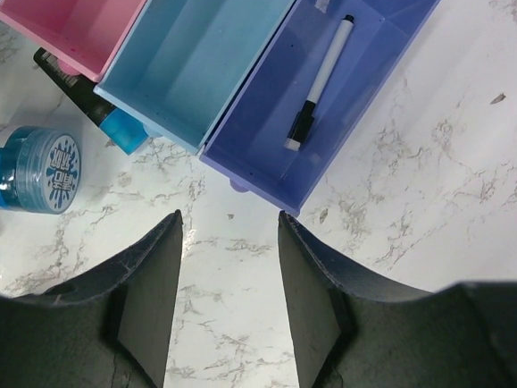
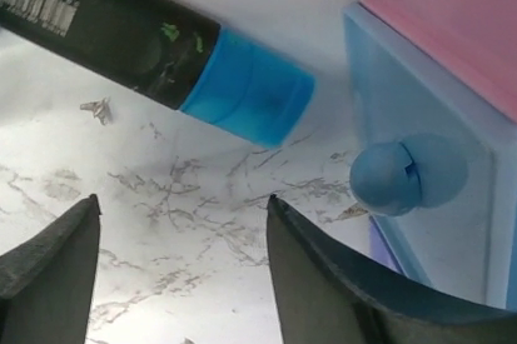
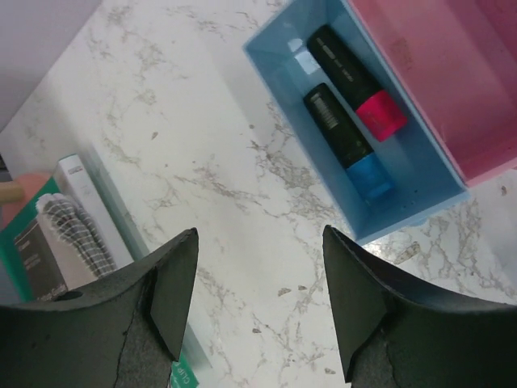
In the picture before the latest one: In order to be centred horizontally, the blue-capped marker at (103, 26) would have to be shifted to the right.
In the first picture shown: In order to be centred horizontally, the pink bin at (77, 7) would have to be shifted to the right.
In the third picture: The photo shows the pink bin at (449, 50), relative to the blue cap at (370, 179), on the right.
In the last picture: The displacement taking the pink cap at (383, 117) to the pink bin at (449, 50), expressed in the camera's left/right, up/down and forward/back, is 4.7 centimetres to the right, 4.8 centimetres up and 1.0 centimetres back.
